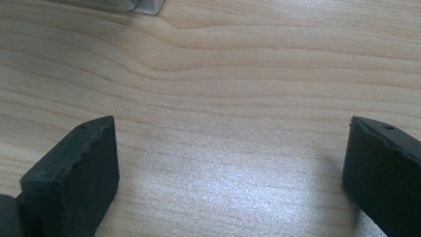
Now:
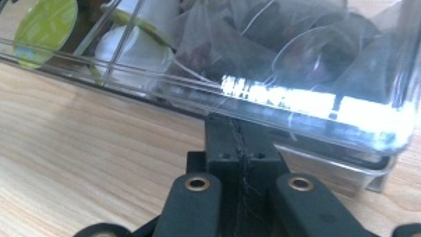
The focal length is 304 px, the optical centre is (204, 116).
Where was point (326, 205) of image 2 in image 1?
on the gripper
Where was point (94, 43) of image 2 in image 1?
out of view
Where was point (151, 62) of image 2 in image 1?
out of view
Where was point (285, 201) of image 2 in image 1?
on the gripper
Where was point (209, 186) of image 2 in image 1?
on the gripper
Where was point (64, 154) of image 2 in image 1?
out of view
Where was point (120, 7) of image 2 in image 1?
out of view
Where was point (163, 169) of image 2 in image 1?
out of view
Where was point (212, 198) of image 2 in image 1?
on the gripper
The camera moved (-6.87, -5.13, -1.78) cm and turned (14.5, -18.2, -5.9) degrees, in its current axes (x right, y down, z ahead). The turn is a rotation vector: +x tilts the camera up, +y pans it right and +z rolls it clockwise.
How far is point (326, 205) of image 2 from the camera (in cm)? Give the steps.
In image 1: it moves with the camera, so can't triangulate
Estimated depth: about 6.3 cm
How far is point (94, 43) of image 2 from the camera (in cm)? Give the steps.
In image 1: out of view, so can't triangulate
Estimated depth: about 19.0 cm
